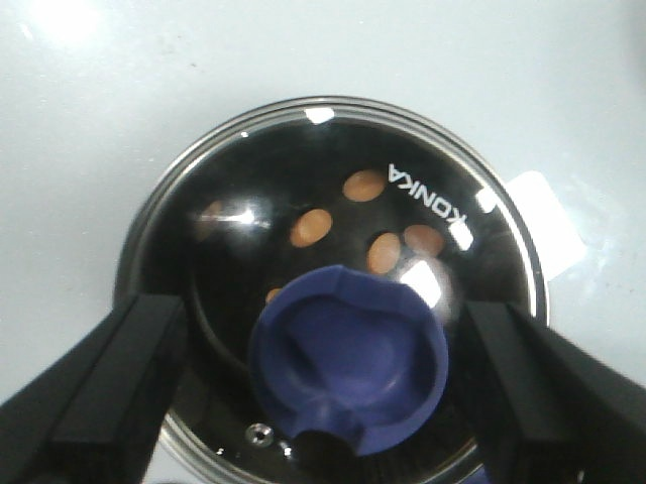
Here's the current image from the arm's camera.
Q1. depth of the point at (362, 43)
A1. Estimated at 28 cm.

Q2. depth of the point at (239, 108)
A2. Estimated at 28 cm.

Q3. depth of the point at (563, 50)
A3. Estimated at 29 cm.

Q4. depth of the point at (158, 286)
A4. Estimated at 20 cm.

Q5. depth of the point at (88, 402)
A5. Estimated at 7 cm.

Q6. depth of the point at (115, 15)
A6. Estimated at 27 cm.

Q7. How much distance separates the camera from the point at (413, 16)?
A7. Around 28 cm.

